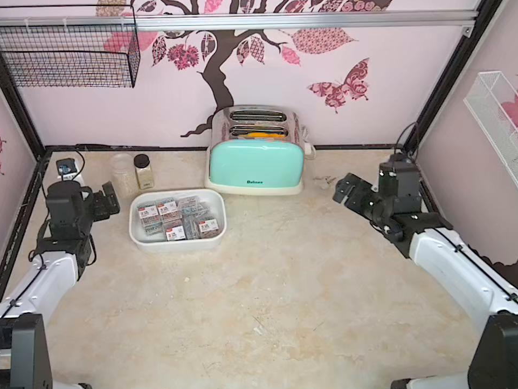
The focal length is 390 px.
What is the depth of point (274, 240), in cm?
102.1
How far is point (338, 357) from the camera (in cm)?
83.7
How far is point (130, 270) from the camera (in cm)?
98.8
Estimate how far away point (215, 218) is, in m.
1.040
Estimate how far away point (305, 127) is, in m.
1.187
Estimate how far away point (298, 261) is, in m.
0.989
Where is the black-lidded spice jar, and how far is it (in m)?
(144, 180), 1.098 m
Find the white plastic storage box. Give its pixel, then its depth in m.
(173, 220), 1.014 m
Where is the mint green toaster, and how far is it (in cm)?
(257, 149), 99.5 cm
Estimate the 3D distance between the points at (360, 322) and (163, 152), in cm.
73.2
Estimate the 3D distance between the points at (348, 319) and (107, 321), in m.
0.551
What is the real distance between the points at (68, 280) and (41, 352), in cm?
16.1
